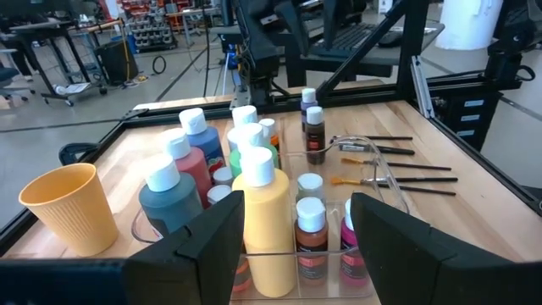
Input: What's the offset between my fingertips and the orange cup at x=69, y=212, per axis of my own frame? Answer in m. Roughly is fine. Digits only. Positive means right and down and forward.
Output: [-0.25, +0.12, +0.18]
Input: Where does the white cap at x=309, y=207 sit laterally compared with the fingertips? Answer in m. Roughly is fine. Digits only. Count right as positive.
Output: +0.02
Input: How much approach distance remains between the fingertips and the white cap at x=309, y=207? Answer in m. Roughly is fine. Digits only.
Output: 0.13
Input: How deep is the blue bottle at x=204, y=139 relative to the fingertips, in the gripper's pointing direction? Answer in m. Roughly is fine. Digits only.
Output: 0.21
Input: How far ahead along the tool axis is the yellow bottle at x=262, y=180 from the TCP? Answer in m. Roughly is fine. Digits only.
Output: 0.10
